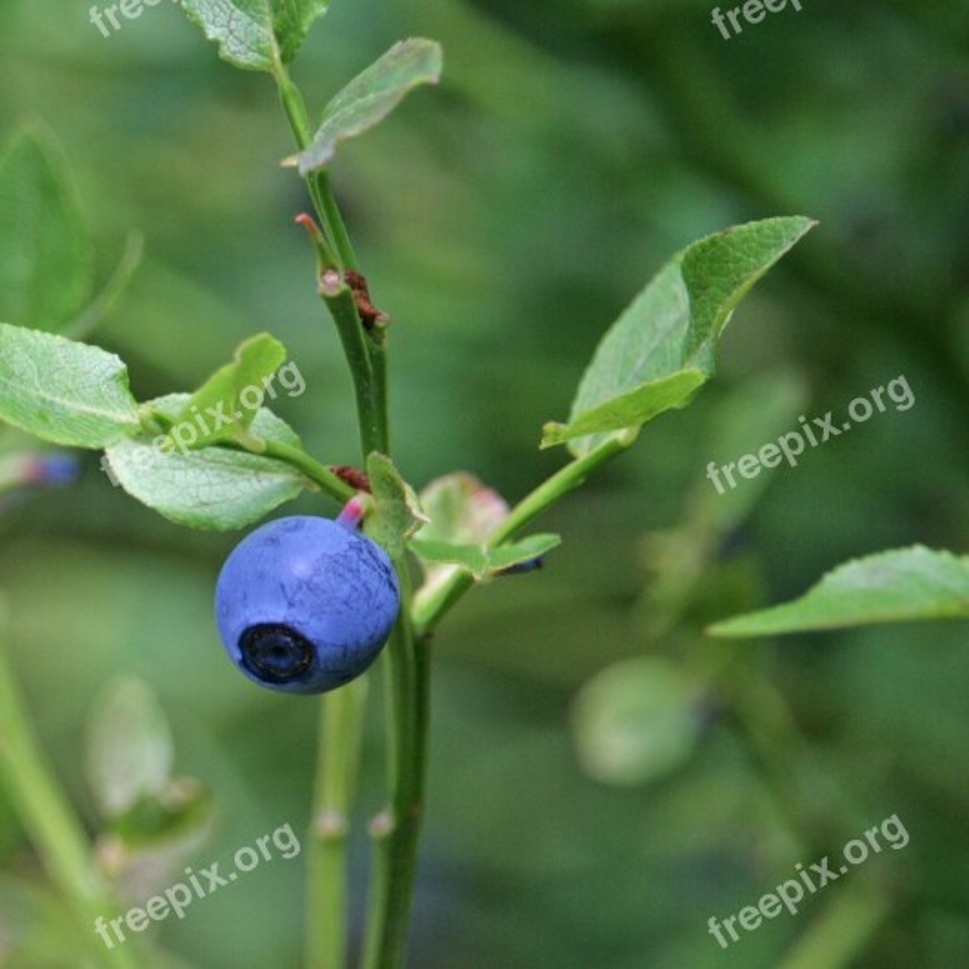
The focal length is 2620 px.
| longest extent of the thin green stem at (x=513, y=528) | 1.3 centimetres |
